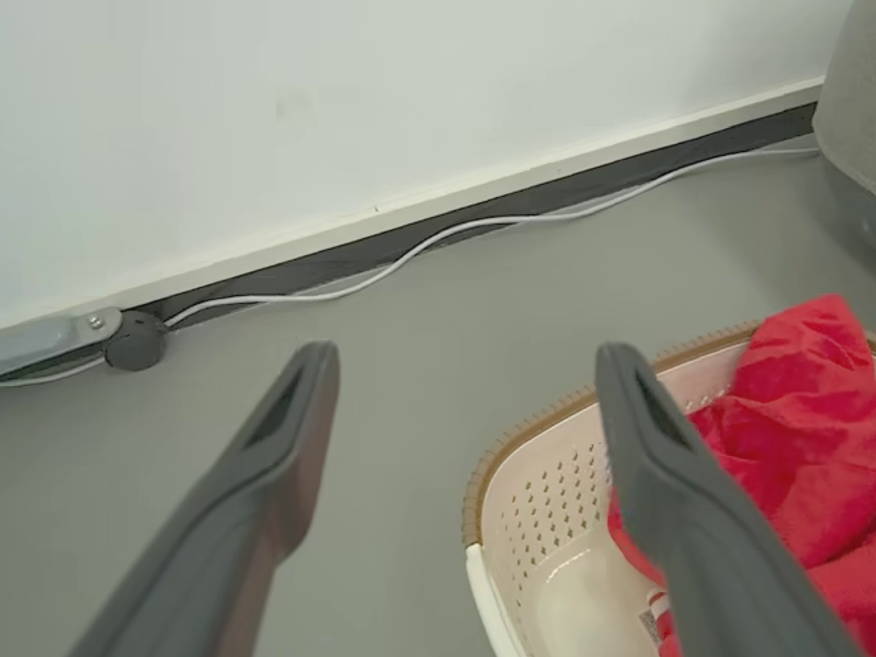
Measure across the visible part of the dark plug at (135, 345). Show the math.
Real size ≈ 5.9 cm
Edges: (119, 369), (156, 316)
Size in the image = √((156 − 119)² + (369 − 316)²) = 65 px
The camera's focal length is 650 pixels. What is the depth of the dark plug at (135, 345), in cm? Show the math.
Depth = focal length × real size ÷ size in the image = 650 × 5.9 ÷ 65 = 59.0 cm
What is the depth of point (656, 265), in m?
0.61
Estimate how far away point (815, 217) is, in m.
0.62
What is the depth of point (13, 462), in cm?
55.1
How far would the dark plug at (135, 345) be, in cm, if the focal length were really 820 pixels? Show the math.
Depth = focal length × real size ÷ size in the image = 820 × 5.9 ÷ 65 = 74.4 cm
